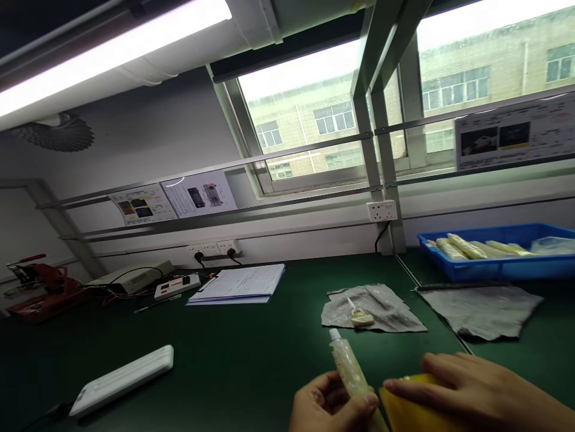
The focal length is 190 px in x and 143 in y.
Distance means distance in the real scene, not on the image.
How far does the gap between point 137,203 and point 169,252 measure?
0.347m

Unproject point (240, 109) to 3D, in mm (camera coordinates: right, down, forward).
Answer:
(-182, -559, 772)

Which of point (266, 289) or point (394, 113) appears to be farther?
point (394, 113)

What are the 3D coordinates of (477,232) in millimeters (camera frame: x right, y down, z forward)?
(644, 76, 576)

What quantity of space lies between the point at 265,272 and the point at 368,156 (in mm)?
682

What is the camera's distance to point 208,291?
0.717 metres

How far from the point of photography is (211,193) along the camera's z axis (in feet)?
2.548

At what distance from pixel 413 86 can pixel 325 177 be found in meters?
0.481

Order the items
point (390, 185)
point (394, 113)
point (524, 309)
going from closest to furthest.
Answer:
1. point (524, 309)
2. point (390, 185)
3. point (394, 113)

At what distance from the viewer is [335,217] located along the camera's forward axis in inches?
29.80

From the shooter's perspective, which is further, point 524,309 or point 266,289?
point 266,289

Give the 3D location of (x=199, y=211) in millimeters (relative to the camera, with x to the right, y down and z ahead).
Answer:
(-362, -21, 814)

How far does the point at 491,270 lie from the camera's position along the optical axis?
1.371 feet

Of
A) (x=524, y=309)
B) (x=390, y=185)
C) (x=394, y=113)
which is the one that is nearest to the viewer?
(x=524, y=309)

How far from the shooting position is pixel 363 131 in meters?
0.564

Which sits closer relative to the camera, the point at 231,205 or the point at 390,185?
the point at 390,185

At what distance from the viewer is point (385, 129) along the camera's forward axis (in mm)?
547

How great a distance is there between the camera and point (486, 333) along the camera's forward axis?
0.312 meters

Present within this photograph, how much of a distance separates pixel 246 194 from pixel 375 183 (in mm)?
508

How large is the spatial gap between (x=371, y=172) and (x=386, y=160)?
0.208 feet

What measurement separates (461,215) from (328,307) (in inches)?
26.95

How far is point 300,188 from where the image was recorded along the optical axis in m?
0.827

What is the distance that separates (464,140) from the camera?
0.500 m
